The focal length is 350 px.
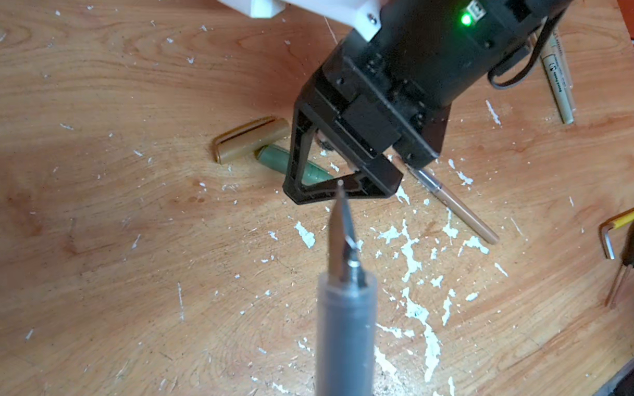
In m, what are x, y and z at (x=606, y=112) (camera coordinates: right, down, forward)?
(0.399, -0.109, 0.473)

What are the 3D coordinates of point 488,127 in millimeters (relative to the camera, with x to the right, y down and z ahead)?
(183, -69, 371)

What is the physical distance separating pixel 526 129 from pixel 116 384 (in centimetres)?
43.9

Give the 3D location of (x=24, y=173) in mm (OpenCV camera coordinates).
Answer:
(-165, -12, 208)

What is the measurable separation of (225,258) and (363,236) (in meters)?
0.11

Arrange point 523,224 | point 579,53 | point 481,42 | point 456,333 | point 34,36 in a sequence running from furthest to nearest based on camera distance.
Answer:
1. point 579,53
2. point 523,224
3. point 456,333
4. point 34,36
5. point 481,42

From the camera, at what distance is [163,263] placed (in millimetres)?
223

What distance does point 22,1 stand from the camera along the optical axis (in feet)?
0.76

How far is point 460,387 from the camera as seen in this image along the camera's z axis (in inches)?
11.09

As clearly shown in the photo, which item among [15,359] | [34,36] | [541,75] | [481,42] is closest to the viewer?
[481,42]

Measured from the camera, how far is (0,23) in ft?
0.73

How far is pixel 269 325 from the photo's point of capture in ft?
0.78

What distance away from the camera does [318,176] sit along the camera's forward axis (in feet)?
0.88

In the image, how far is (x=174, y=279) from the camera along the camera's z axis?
22.3 centimetres

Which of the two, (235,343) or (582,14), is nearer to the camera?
(235,343)

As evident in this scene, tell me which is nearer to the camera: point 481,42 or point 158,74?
point 481,42

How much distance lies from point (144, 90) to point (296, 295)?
0.17m

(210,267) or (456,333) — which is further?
(456,333)

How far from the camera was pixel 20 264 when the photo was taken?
196 millimetres

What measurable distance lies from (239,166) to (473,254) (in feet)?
0.74

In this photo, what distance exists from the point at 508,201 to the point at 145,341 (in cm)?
34.3

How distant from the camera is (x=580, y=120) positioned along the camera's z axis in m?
0.44

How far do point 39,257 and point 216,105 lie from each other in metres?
0.14
